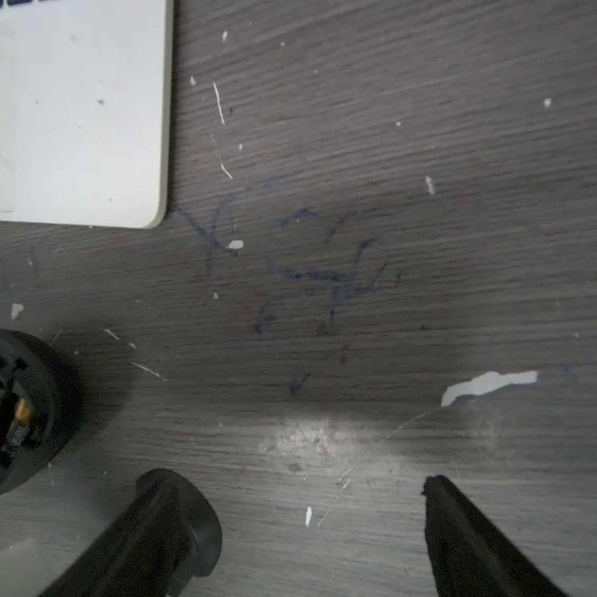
- How much more must the gripper move forward for its fingers to be level with the wireless mouse receiver @ (x=4, y=409), in cm?
- 5.2 centimeters
- Up or down, going by the wrist camera, to point the end effector at the silver laptop @ (x=7, y=100)?
- Up
- From the tips of the fingers, how far forward along the approach axis is the silver laptop @ (x=7, y=100), in cm?
- 12.3 centimeters
- To get my fingers lined up with the wireless mouse receiver @ (x=4, y=409), which way and how far do I move sideways, in cm?
- Left: 13.9 centimeters
- how much left or right till im lined up with the silver laptop @ (x=7, y=100)
(in cm)
- Left: 14.8 centimeters
